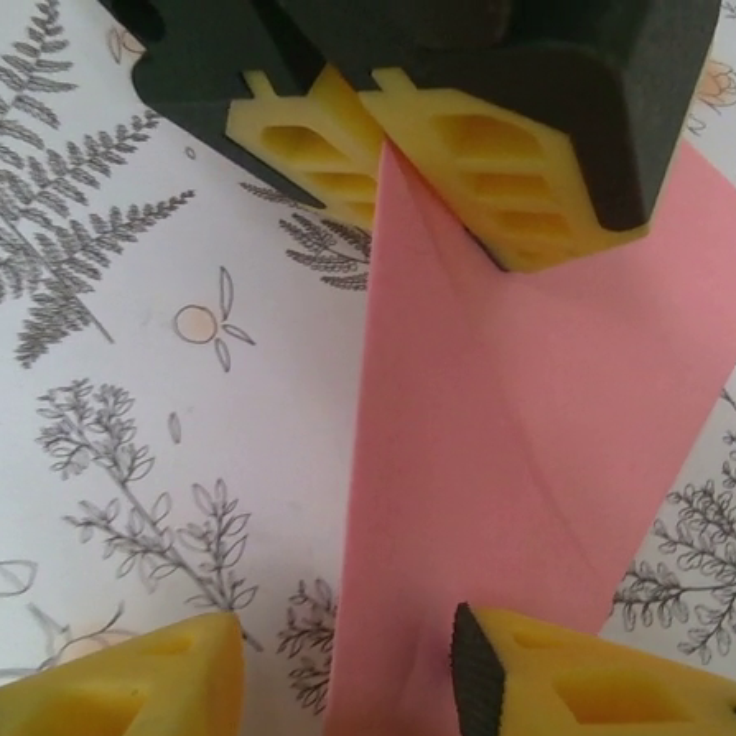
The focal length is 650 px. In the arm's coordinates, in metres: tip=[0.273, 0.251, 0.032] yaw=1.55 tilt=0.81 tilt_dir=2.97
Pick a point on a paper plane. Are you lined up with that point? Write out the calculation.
Paper plane: at (537, 428)
Going straight down, the gripper lands at: (343, 639)
Error right in the image ≈ 0.038 m
Error up in the image ≈ 0.037 m
Image right, in the arm's axes = (cos(yaw), sin(yaw)) = (cos(1.55), sin(1.55)) = (0.021, 1.000)
Image up, in the arm's axes = (-sin(yaw), cos(yaw)) = (-1.000, 0.021)
Move = error right * image right + error up * image up = 0.038 * (0.021, 1.000) + 0.037 * (-1.000, 0.021) = (-0.036, 0.039) m
New position = tip + move = (0.273, 0.251) + (-0.036, 0.039) = (0.237, 0.290) m
Length of the move = sqrt((-0.036)^2 + 0.039^2) = 0.053 m
Lined up (within 0.02 m)? 0.053 >= 0.02, so no
